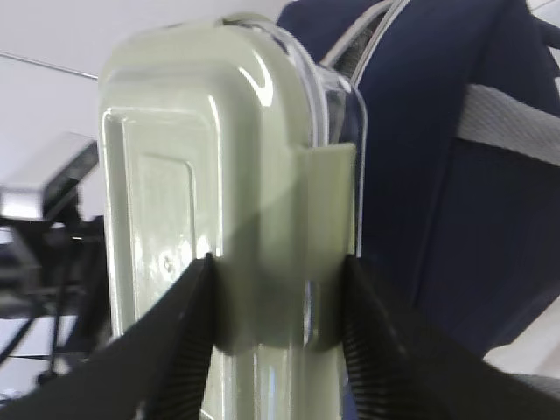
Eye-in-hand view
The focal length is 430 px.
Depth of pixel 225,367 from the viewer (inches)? 4.4
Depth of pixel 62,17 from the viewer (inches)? 26.1
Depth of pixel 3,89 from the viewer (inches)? 26.7
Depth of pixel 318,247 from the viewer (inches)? 3.9
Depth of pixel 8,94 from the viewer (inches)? 26.8
